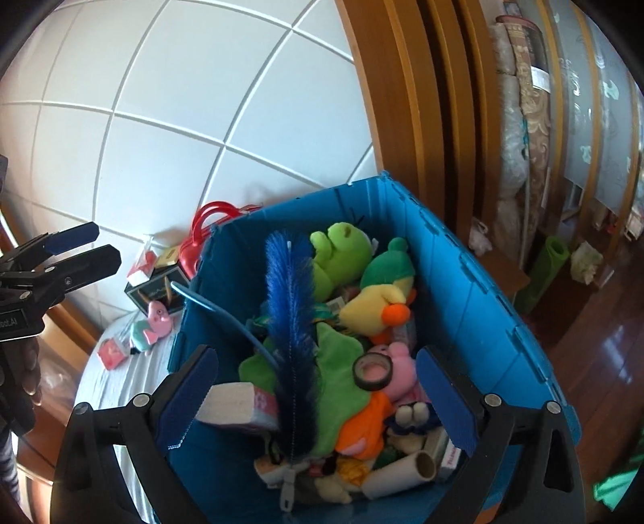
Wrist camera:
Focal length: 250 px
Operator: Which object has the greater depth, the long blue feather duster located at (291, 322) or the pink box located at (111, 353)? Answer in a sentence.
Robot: Of the long blue feather duster located at (291, 322) and the pink box located at (111, 353), the more distant from the viewpoint is the pink box.
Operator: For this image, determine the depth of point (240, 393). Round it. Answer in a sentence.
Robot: Point (240, 393) lies at roughly 25 cm from the camera.
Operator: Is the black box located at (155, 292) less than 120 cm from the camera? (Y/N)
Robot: Y
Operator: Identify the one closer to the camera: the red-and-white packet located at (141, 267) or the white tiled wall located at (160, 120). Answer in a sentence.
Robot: In the comparison between the red-and-white packet located at (141, 267) and the white tiled wall located at (160, 120), the closer to the camera is the white tiled wall.
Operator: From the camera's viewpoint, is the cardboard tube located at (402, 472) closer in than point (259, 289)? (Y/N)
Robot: Y
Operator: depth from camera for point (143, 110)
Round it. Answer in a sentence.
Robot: The picture puts point (143, 110) at a depth of 49 cm.
